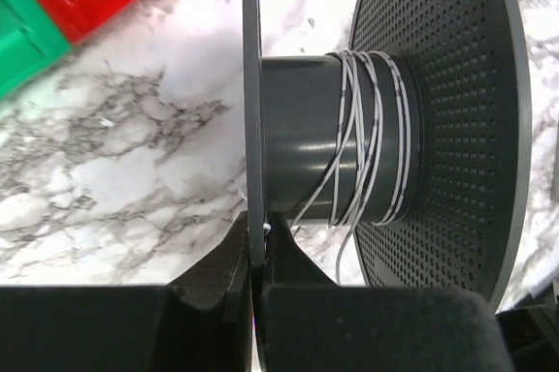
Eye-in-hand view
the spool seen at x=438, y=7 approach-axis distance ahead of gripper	5.2 cm
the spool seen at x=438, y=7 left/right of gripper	right
